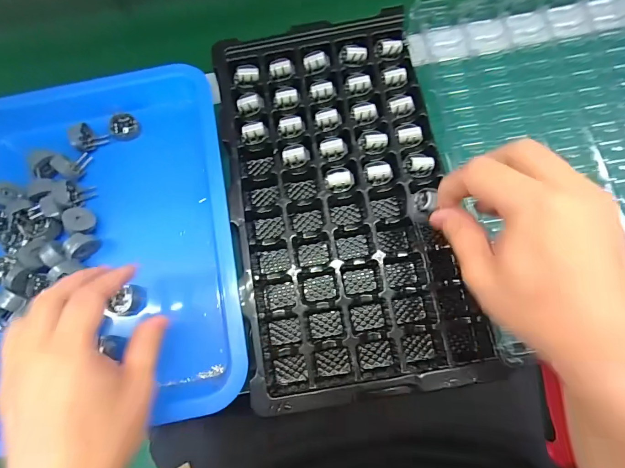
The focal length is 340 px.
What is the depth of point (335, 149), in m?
0.324
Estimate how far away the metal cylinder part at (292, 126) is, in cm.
33.7
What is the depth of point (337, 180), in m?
0.317
